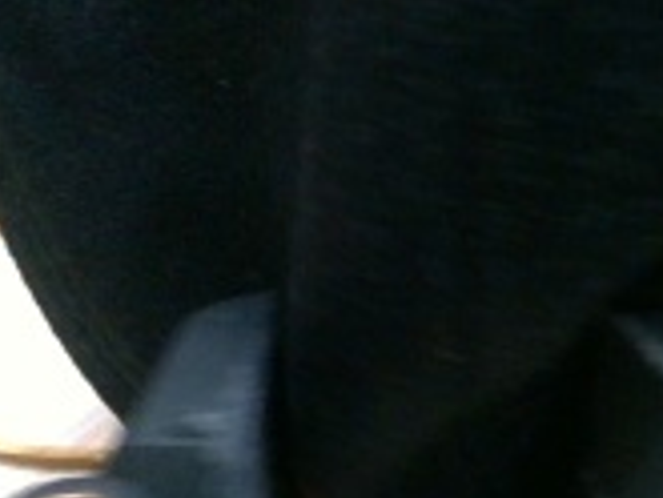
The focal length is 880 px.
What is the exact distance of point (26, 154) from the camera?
123 millimetres

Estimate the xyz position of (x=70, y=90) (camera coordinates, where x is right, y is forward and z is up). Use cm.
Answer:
(-3.3, 11.4, 2.0)

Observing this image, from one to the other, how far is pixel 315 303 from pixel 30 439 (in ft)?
0.705

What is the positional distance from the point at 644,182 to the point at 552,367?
0.81 inches

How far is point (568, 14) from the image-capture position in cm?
8.1

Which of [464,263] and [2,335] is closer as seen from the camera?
[464,263]

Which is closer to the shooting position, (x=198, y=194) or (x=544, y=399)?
(x=544, y=399)

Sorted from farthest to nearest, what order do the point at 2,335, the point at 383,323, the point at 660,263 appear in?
the point at 2,335 → the point at 383,323 → the point at 660,263

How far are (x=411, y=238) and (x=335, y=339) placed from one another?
14 millimetres

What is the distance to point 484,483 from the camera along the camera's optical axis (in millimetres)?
99

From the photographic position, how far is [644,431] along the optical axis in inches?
3.23

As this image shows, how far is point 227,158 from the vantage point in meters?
0.105

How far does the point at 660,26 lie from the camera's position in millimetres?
78

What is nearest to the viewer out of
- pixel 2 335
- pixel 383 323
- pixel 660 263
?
pixel 660 263

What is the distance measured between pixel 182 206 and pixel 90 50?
2.2cm

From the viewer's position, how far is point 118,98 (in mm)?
111

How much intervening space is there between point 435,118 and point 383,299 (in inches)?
0.89

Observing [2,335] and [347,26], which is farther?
[2,335]

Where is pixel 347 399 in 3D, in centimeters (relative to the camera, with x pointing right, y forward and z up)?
(0.2, 9.1, -1.6)

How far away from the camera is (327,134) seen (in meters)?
0.094

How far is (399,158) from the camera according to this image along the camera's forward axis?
0.298ft

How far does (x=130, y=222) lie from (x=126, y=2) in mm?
31

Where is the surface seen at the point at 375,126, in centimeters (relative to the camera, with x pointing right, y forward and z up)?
(0.5, 9.1, 1.2)
